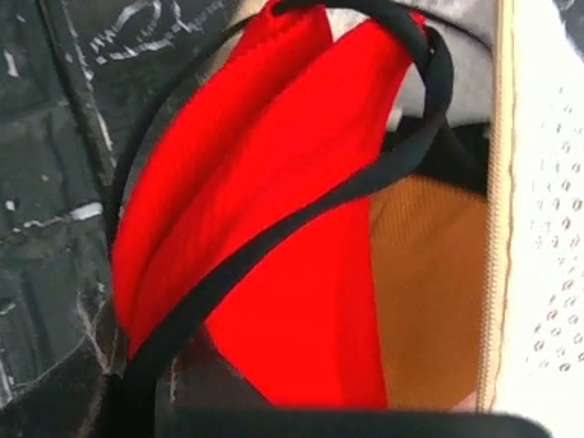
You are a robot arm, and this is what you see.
1. Could you estimate how much farther the surface at [47, 330] is from the camera than the surface at [522, 358]? Report lengths in inches. Number only.
4.5
2. What depth would a depth sensor at the camera report for the surface at [98, 183]? Report lengths in inches. Number only.
11.0
3. In this image, is the surface at [125, 70] over 7.9in away from the camera? (Y/N)
Y
